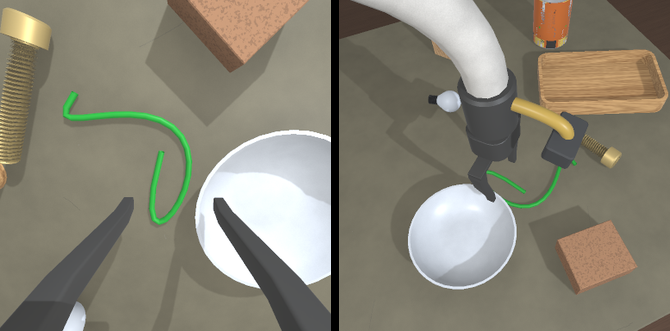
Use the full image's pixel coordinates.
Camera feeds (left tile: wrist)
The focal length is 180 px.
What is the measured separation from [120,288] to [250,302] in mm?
155

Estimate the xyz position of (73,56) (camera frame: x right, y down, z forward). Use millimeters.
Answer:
(-83, -101, 159)

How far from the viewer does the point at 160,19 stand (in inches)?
5.59

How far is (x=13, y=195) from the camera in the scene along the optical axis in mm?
212

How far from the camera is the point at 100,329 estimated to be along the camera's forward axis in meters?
0.268

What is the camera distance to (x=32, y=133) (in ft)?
0.612

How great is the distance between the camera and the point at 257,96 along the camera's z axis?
0.158 meters

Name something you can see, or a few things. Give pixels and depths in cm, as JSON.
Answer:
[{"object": "bowl", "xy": [290, 203], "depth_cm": 18.7}, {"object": "bolt", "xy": [18, 81], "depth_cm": 14.9}]

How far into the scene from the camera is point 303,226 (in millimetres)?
190

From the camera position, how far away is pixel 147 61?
0.155 metres

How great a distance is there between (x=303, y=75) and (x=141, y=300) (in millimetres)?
300

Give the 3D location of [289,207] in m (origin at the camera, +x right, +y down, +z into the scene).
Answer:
(0.128, 0.039, 0.189)

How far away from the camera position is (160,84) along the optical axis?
0.161m
